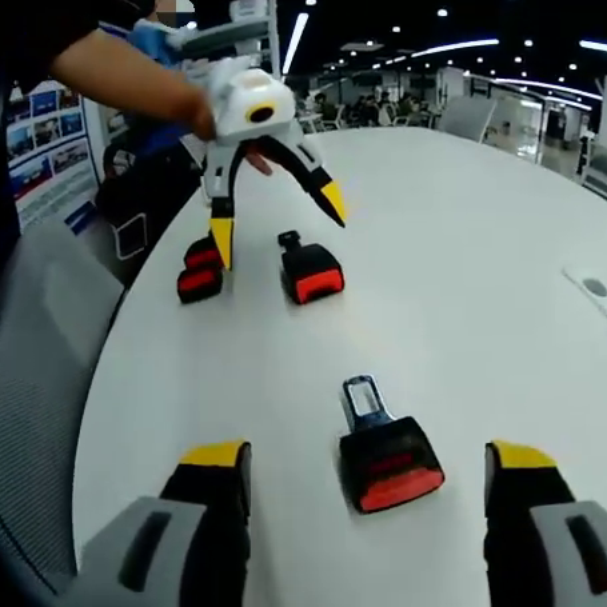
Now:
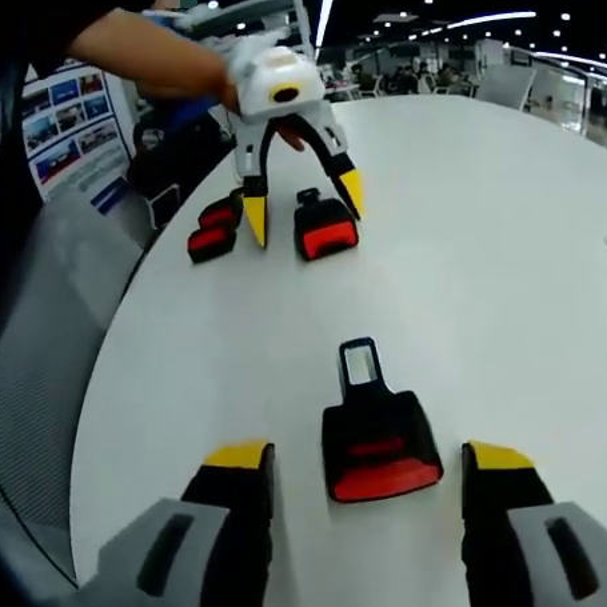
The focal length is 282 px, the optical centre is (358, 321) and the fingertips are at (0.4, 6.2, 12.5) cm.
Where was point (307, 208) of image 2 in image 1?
[291, 253]
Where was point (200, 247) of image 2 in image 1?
[190, 289]
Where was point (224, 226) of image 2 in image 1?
[211, 267]
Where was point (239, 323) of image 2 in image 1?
[237, 363]
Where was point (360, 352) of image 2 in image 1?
[362, 388]
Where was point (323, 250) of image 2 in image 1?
[313, 294]
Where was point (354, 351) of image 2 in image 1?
[356, 387]
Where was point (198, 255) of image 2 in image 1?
[187, 296]
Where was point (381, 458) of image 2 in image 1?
[393, 471]
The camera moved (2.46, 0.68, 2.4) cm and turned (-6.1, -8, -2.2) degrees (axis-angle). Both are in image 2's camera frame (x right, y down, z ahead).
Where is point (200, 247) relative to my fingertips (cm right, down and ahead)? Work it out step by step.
Match in image 1: (190, 289)
Lens distortion: significant, but it mostly cancels in the depth
Without the rotation = (190, 289) rotated by (6.1, 8, 2.2) degrees = (239, 256)
Shift in x = 239 − 200 = 39 px
Pixels from centre = 239 − 358 = -119 px
Depth = (focal length × move right − pixels from centre × move ahead) / shift = (282 × 2.46 − (-119) × 2.4) / 39 = (693.72 − (-285.6)) / 39 = 979.32 / 39 = 25.1 cm
Right of the camera ≈ -16.2 cm
Down from the camera ≈ -7.6 cm
From the fingertips = (right, down, depth) − fingertips = (-16.2, -7.6, 25.1) − (0.4, 6.2, 12.5) = (-16.6, -13.8, 12.6) cm
Between the fingers? no
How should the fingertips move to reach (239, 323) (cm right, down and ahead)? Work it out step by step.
Match in image 1: (237, 363)
Lens distortion: small
Without the rotation = (237, 363) rotated by (6.1, 8, 2.2) degrees = (281, 328)
Shift in x = 281 − 239 = 42 px
Pixels from centre = 281 − 358 = -77 px
Depth = (focal length × move right − pixels from centre × move ahead) / shift = (282 × 2.46 − (-77) × 2.4) / 42 = (693.72 − (-184.8)) / 42 = 878.52 / 42 = 20.9 cm
Right of the camera ≈ -9.4 cm
Down from the camera ≈ 0.2 cm
From the fingertips = (right, down, depth) − fingertips = (-9.4, 0.2, 20.9) − (0.4, 6.2, 12.5) = (-9.8, -6.0, 8.4) cm
Between the fingers? no
